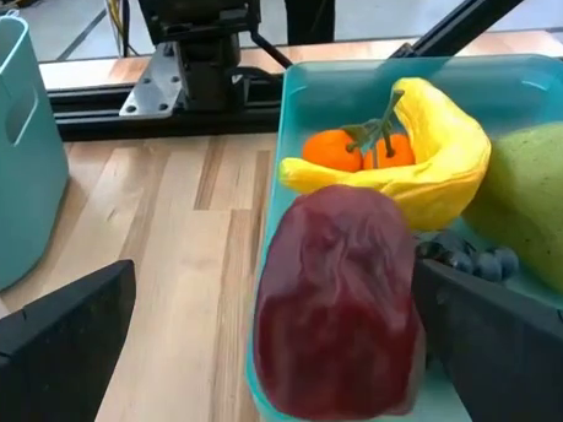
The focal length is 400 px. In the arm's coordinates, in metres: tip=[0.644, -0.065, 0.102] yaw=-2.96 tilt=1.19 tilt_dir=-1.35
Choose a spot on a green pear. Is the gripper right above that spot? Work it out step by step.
Green pear: at (556, 207)
Spot straight below the gripper: (279, 303)
Gap right in the image ~ 0.134 m
Gap up in the image ~ 0.070 m
Image right, in the arm's axes = (cos(yaw), sin(yaw)) = (cos(-2.96), sin(-2.96)) = (-0.984, -0.181)
Image up, in the arm's axes = (-sin(yaw), cos(yaw)) = (0.181, -0.984)
Move = gap right * image right + gap up * image up = 0.134 * (-0.984, -0.181) + 0.070 * (0.181, -0.984) = (-0.119, -0.093) m
New position = tip + move = (0.644, -0.065) + (-0.119, -0.093) = (0.525, -0.158) m
Distance to move = sqrt((-0.119)**2 + (-0.093)**2) = 0.151 m
Lined up (within 0.02 m)? 0.151 >= 0.02, so no
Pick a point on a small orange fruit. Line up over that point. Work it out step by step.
Small orange fruit: at (333, 149)
Spot straight below the gripper: (279, 303)
Gap right in the image ~ 0.046 m
Gap up in the image ~ 0.163 m
Image right, in the arm's axes = (cos(yaw), sin(yaw)) = (cos(-2.96), sin(-2.96)) = (-0.984, -0.181)
Image up, in the arm's axes = (-sin(yaw), cos(yaw)) = (0.181, -0.984)
Move = gap right * image right + gap up * image up = 0.046 * (-0.984, -0.181) + 0.163 * (0.181, -0.984) = (-0.016, -0.169) m
New position = tip + move = (0.644, -0.065) + (-0.016, -0.169) = (0.628, -0.234) m
Distance to move = sqrt((-0.016)**2 + (-0.169)**2) = 0.170 m
Already lined up (within 0.02 m)? 0.170 >= 0.02, so no
